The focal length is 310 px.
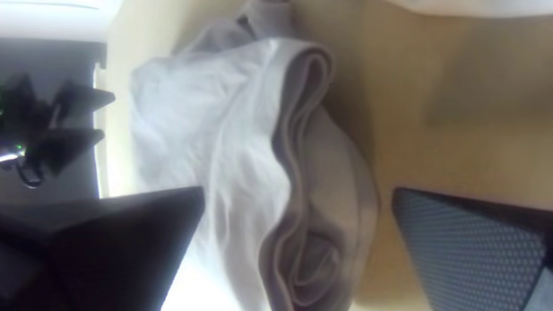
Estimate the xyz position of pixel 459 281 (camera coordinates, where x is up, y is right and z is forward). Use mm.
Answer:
(-34, 45, 64)

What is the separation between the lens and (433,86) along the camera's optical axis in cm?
11.9

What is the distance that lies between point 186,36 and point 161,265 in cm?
28.5

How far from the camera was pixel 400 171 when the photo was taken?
138 millimetres

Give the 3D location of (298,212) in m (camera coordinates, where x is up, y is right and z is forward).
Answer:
(-0.021, 0.008, 0.114)

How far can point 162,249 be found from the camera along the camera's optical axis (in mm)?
83

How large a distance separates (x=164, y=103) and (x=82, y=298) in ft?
0.552

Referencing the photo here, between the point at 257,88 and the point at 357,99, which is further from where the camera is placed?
the point at 357,99

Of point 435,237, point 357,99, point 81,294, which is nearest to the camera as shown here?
point 81,294

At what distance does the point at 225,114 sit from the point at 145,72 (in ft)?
0.435

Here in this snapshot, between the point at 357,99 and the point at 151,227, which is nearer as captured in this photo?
the point at 151,227

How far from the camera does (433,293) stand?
0.248ft

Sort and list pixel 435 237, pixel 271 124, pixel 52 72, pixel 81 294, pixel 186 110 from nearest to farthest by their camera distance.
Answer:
pixel 81 294 → pixel 435 237 → pixel 271 124 → pixel 186 110 → pixel 52 72

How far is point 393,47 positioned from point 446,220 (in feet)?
0.303

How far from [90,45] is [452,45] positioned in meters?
1.953

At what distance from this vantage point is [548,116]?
0.082 metres

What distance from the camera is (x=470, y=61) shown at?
0.104 m

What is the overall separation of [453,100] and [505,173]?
0.038 meters

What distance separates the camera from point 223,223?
13.4 centimetres

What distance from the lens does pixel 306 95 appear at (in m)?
0.118

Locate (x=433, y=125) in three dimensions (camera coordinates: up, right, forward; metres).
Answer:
(0.012, 0.068, 0.122)

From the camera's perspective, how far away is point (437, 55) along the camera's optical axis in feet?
0.378

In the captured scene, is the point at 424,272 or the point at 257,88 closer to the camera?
the point at 424,272
